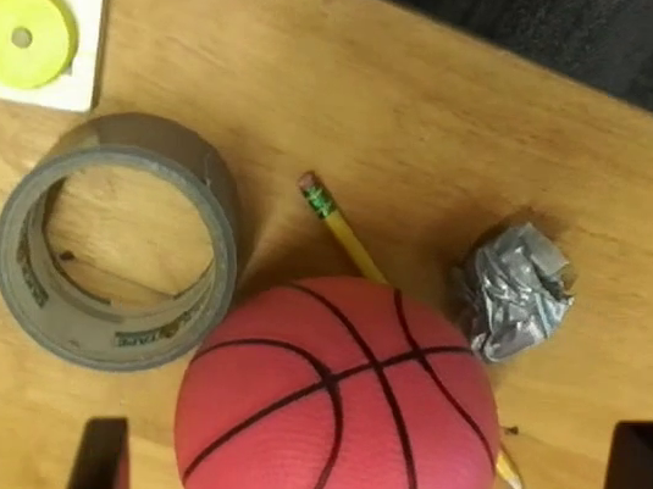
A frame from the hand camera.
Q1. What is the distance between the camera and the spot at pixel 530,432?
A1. 411mm.

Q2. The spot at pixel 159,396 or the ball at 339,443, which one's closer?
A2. The ball at 339,443.

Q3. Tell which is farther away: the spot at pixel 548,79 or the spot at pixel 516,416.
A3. The spot at pixel 516,416.

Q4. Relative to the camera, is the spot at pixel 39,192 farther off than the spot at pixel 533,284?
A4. No.

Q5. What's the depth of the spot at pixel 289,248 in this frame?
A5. 374mm.

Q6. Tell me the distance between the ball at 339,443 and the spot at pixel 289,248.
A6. 114mm.

